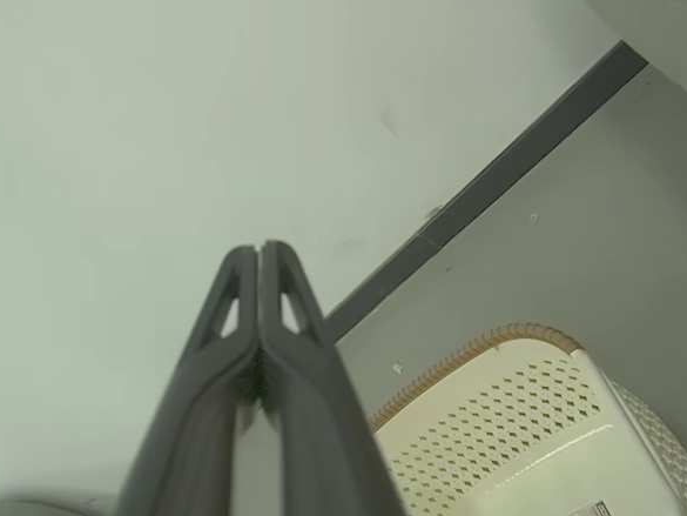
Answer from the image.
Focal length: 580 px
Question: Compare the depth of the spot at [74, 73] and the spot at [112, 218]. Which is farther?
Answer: The spot at [112, 218]

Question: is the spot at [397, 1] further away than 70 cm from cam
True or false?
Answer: False

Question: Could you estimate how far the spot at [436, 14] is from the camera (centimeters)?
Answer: 54.5 cm

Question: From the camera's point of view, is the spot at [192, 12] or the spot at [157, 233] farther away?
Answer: The spot at [157, 233]

